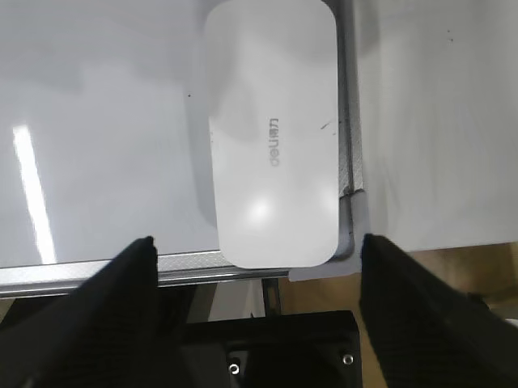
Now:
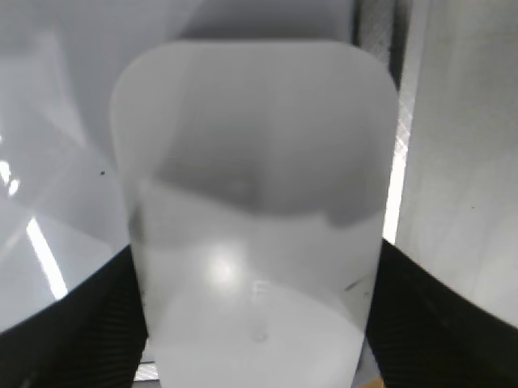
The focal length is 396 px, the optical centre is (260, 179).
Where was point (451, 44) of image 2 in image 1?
[378, 24]
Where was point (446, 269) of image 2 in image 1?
[410, 185]
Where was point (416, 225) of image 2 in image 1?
[381, 147]
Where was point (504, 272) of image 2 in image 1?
[454, 187]
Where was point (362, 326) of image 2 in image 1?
[335, 160]
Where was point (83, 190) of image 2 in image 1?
[172, 121]
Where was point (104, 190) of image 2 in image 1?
[184, 121]
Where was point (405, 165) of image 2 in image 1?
[366, 101]
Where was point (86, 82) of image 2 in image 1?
[182, 53]
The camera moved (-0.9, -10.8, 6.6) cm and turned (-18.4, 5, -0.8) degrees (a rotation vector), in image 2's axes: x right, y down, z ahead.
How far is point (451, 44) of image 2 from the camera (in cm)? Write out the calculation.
Same point in image 1: (378, 24)
Lens distortion: small
Without the rotation = (378, 24) rotated by (18.4, -5, 0.8) degrees = (365, -142)
Disparity in y = -142 - 44 = -186 px
Pixels from centre = -142 - 179 = -321 px
Depth = (focal length × move down - pixels from centre × move ahead) / disparity = (396 × (-10.8) - (-321) × 6.6) / (-186) = (-4276.8 - (-2118.6)) / (-186) = -2158.2 / (-186) = 11.6 cm
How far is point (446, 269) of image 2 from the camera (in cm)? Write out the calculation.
Same point in image 1: (410, 185)
Lens distortion: small
Without the rotation = (410, 185) rotated by (18.4, -5, 0.8) degrees = (378, 58)
Disparity in y = 58 - 269 = -211 px
Pixels from centre = 58 - 179 = -121 px
Depth = (focal length × move down - pixels from centre × move ahead) / disparity = (396 × (-10.8) - (-121) × 6.6) / (-211) = (-4276.8 - (-798.6)) / (-211) = -3478.2 / (-211) = 16.5 cm
